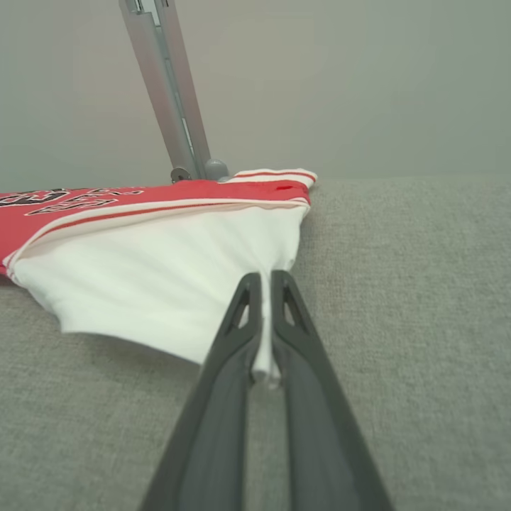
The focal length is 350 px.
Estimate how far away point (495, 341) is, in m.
0.157
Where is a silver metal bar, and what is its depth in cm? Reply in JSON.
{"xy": [169, 93], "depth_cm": 53.8}
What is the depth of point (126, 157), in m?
0.615
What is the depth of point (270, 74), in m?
0.498
